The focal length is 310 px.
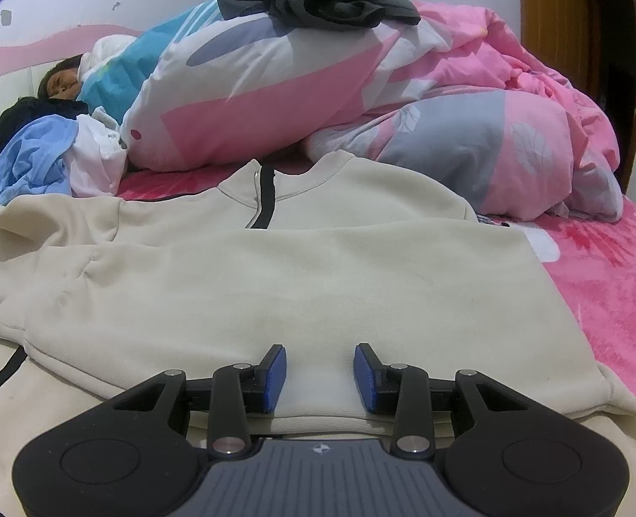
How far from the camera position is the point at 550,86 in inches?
21.35

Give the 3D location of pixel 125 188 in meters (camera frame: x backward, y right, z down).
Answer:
(-0.434, -0.309, -0.117)

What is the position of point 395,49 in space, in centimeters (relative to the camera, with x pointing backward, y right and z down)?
(-32.8, 9.6, -26.7)

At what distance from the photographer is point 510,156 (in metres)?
0.278

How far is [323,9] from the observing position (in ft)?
0.936

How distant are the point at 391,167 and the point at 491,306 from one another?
0.554 ft

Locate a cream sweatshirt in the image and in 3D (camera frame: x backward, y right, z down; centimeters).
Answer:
(324, 276), at (-20.2, 0.4, 1.1)

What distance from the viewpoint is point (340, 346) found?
14.2cm

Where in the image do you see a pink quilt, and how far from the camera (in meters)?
(282, 85), 0.332 meters

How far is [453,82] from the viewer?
38.2 cm

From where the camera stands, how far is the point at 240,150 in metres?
0.411

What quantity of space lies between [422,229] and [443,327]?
0.090 metres

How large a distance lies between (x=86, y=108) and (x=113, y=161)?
20.9 centimetres

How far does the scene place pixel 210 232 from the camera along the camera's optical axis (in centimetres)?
27.1

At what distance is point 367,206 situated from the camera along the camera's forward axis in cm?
27.1

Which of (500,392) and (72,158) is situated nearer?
(500,392)

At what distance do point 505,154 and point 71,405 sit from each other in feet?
1.315

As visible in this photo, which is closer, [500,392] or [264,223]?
[500,392]

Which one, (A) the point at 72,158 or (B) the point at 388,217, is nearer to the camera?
(B) the point at 388,217
